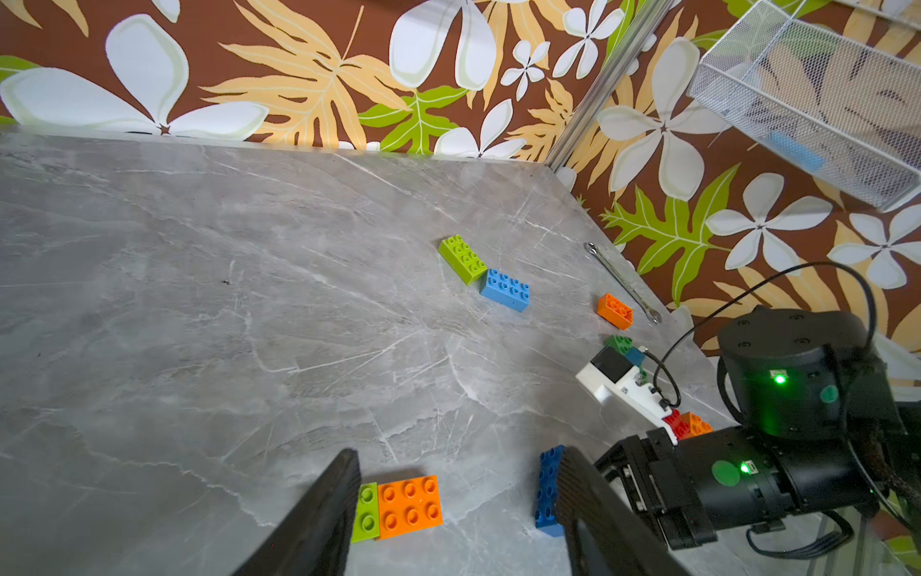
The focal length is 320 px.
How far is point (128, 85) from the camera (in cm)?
35.1
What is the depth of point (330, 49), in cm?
41.5
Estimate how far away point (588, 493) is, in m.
0.076
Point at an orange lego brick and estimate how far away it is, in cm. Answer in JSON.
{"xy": [407, 500], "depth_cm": 24.4}
